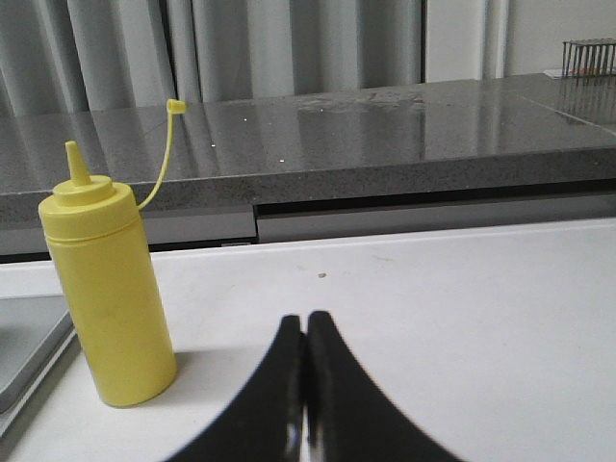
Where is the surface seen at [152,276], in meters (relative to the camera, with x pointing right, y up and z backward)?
(-0.115, -0.043, -0.358)

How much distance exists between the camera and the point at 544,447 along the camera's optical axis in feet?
1.005

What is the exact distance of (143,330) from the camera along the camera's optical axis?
35.4cm

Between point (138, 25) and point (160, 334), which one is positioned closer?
point (160, 334)

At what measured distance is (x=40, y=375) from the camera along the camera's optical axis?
38.3cm

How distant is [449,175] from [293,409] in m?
0.531

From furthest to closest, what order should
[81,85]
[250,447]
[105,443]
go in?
1. [81,85]
2. [105,443]
3. [250,447]

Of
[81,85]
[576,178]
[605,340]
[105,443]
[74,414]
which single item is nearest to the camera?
[105,443]

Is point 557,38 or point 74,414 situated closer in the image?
point 74,414

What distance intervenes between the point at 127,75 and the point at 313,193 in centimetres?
80.2

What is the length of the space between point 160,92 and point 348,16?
478 millimetres

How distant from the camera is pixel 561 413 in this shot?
1.079ft

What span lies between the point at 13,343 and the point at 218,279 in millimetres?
205

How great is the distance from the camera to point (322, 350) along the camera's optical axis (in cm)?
9.3

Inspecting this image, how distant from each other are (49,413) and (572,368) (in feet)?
1.330

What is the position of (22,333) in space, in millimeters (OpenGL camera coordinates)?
(-244, -98, -413)

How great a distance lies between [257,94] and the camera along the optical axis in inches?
47.59

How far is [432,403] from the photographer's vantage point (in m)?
0.348

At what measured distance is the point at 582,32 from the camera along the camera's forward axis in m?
1.074

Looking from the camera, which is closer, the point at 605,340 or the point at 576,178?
the point at 605,340

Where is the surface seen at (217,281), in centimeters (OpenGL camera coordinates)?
(-10.0, -7.0, -54.0)

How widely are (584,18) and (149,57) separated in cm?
99.0

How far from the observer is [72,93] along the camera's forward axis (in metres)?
1.156
